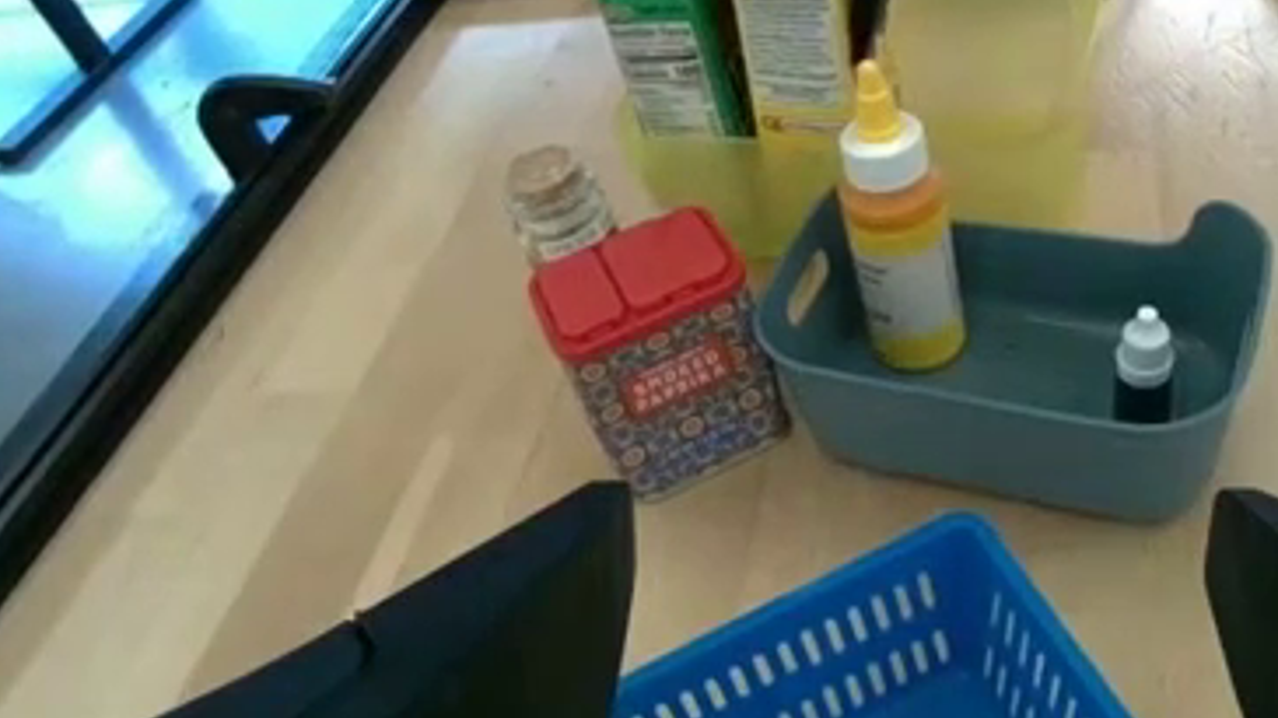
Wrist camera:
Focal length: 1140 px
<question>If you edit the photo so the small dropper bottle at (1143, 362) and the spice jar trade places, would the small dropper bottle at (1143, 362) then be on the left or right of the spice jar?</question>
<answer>left</answer>
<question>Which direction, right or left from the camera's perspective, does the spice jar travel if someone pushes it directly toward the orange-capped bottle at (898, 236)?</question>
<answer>right</answer>
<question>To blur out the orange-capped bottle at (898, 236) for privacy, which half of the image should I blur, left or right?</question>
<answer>right</answer>
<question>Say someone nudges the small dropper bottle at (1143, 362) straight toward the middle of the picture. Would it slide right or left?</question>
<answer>left</answer>
